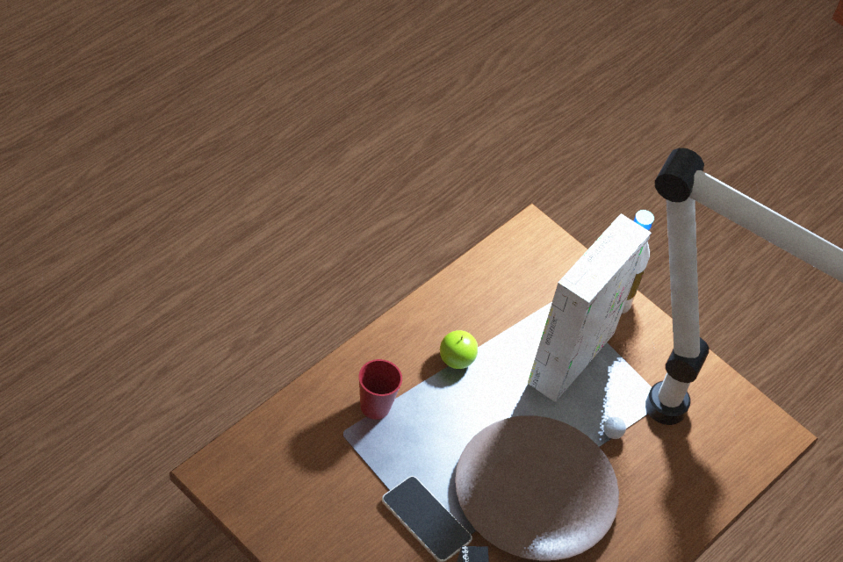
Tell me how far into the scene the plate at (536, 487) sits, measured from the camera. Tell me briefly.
Around 2.65 m.
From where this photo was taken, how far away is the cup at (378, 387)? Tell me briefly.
The depth is 2.70 m.
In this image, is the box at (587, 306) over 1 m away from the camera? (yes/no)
yes
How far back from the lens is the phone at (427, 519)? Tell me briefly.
2.58 m from the camera.
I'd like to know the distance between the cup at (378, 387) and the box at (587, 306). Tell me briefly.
Around 0.39 m, point to point.
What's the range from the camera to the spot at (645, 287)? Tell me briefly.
About 3.70 m.
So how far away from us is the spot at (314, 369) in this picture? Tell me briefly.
2.74 m or so.
